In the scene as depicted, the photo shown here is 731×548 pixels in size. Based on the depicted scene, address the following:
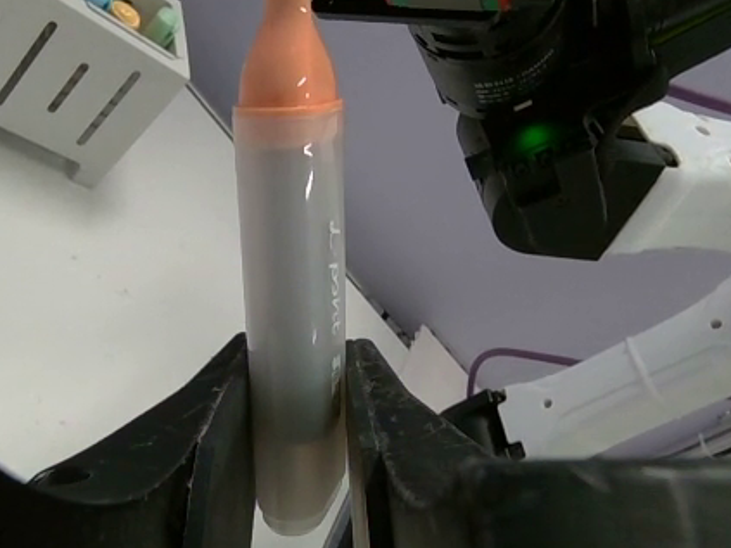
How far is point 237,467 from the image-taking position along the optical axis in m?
0.116

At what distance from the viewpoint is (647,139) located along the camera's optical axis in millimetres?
290

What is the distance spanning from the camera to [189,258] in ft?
1.858

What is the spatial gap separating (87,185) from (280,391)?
1.492ft

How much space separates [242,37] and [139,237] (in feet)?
1.095

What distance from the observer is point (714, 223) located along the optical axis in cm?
32.1

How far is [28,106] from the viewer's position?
0.454 metres

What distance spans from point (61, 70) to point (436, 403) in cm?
49.5

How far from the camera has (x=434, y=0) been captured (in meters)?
0.168

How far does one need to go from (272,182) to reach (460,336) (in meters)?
0.739

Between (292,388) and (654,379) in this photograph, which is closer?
(292,388)

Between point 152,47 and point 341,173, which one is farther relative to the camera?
point 152,47

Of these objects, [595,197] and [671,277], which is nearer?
[595,197]

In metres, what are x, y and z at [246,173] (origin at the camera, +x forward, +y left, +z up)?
(0.109, 0.019, 0.016)

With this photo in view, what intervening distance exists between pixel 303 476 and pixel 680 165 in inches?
9.18

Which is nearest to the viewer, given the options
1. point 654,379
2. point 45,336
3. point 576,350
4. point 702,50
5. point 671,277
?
point 702,50

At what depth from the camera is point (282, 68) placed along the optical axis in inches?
4.03

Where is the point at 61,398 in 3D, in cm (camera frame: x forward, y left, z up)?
(39.8, 18.4, -7.5)

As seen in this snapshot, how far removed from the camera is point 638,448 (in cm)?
79.3

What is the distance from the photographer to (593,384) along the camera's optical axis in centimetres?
47.0

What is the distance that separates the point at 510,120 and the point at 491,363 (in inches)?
23.28

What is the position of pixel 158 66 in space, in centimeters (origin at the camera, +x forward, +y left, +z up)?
(45.8, 14.3, 14.3)

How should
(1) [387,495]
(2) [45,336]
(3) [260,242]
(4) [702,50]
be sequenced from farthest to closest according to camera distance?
(2) [45,336]
(4) [702,50]
(3) [260,242]
(1) [387,495]
